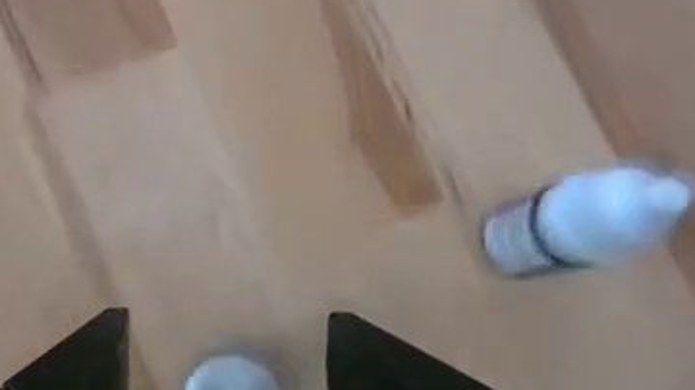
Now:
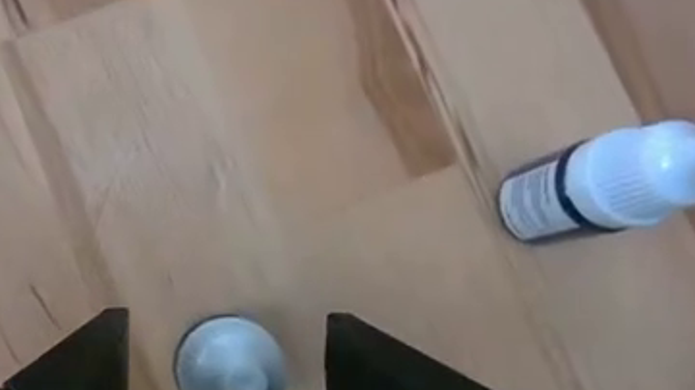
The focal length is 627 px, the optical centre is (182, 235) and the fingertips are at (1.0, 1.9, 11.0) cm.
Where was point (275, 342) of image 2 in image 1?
[268, 373]
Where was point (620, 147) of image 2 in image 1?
[582, 193]
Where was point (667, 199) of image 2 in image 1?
[626, 239]
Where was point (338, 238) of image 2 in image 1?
[332, 273]
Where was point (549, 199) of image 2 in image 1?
[524, 239]
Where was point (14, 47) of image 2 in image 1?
[34, 110]
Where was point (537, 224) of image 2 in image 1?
[516, 261]
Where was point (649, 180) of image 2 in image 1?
[609, 222]
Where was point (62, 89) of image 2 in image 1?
[78, 145]
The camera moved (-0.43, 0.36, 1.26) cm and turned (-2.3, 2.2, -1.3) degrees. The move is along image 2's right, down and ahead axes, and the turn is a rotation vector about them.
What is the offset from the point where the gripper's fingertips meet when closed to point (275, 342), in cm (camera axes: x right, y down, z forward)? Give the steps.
In image 1: (268, 373)
Lens distortion: small
With the camera's turn undone = (268, 373) rotated by (2.3, -2.2, 1.3) degrees = (240, 348)
Parallax in x = 240 - 275 = -35 px
Pixels from centre = 240 - 182 = 58 px
Depth = (focal length * move right - pixels from centre * move ahead) / parallax = (627 * (-0.43) - 58 * 1.26) / (-35) = (-269.61 - 73.08) / (-35) = -342.69 / (-35) = 9.8 cm
Right of the camera = (x - centre x) * depth / focal length = (275 - 182) * 9.8 / 627 = 1.5 cm
Down from the camera = (y - centre y) * depth / focal length = (342 - 235) * 9.8 / 627 = 1.7 cm
From the fingertips = (right, down, depth) - fingertips = (1.5, 1.7, 9.8) - (1.0, 1.9, 11.0) = (0.5, -0.2, -1.2) cm
Between the fingers? yes
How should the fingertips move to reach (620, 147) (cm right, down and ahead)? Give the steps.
In image 1: (582, 193)
Lens distortion: small
With the camera's turn undone = (582, 193) rotated by (2.3, -2.2, 1.3) degrees = (551, 178)
Parallax in x = 551 - 620 = -69 px
Pixels from centre = 551 - 182 = 369 px
Depth = (focal length * move right - pixels from centre * move ahead) / parallax = (627 * (-0.43) - 369 * 1.26) / (-69) = (-269.61 - 464.94) / (-69) = -734.55 / (-69) = 10.6 cm
Right of the camera = (x - centre x) * depth / focal length = (620 - 182) * 10.6 / 627 = 7.4 cm
Down from the camera = (y - centre y) * depth / focal length = (147 - 235) * 10.6 / 627 = -1.5 cm
From the fingertips = (right, down, depth) - fingertips = (7.4, -1.5, 10.6) - (1.0, 1.9, 11.0) = (6.4, -3.4, -0.4) cm
Between the fingers? no
